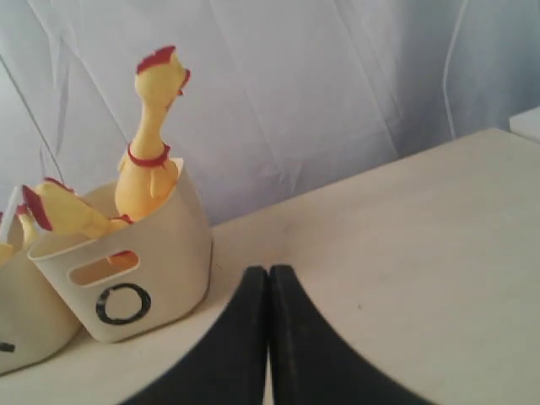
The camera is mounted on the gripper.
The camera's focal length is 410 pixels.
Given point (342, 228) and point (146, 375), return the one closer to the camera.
Point (146, 375) is closest.
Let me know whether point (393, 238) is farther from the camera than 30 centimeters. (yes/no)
Yes
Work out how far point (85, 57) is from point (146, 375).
Roughly 55.1 centimeters in a straight line.
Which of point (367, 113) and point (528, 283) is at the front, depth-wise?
point (528, 283)
